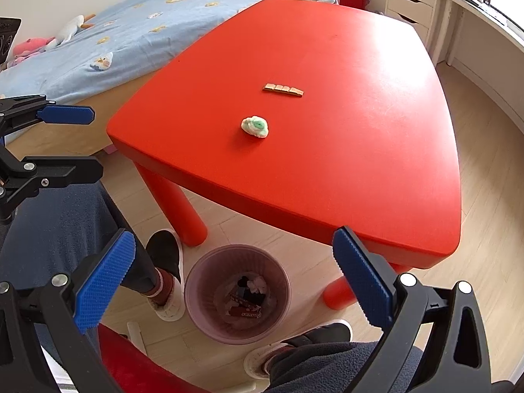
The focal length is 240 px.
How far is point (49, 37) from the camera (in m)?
1.19
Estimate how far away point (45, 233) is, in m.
0.21
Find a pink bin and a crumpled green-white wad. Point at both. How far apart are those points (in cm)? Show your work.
Pink bin: pixel (202, 314), depth ≈ 43.7 cm
Crumpled green-white wad: pixel (253, 126), depth ≈ 27.4 cm
Difference in the image plane ≈ 37.8 cm
Depth difference = 43.7 - 27.4 = 16.3 cm
Straight-line distance = √(difference in the image plane² + depth difference²) = √(37.8² + 16.3²) = 41.2 cm
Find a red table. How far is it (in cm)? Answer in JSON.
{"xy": [368, 164], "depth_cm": 23.9}
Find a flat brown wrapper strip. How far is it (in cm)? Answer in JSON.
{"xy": [284, 90], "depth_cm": 33.0}
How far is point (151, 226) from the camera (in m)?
0.76
